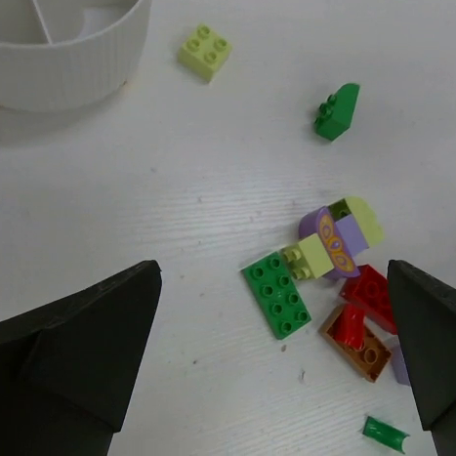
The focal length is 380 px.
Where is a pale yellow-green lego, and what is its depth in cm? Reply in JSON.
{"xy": [203, 53], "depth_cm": 30.9}
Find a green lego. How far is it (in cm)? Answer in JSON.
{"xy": [269, 279], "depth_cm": 30.4}
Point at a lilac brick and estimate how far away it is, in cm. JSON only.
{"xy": [347, 226], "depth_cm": 31.6}
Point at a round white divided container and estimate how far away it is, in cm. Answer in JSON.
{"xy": [54, 48], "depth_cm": 19.3}
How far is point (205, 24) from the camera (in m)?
0.34
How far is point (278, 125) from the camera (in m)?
0.34
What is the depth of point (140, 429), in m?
0.26
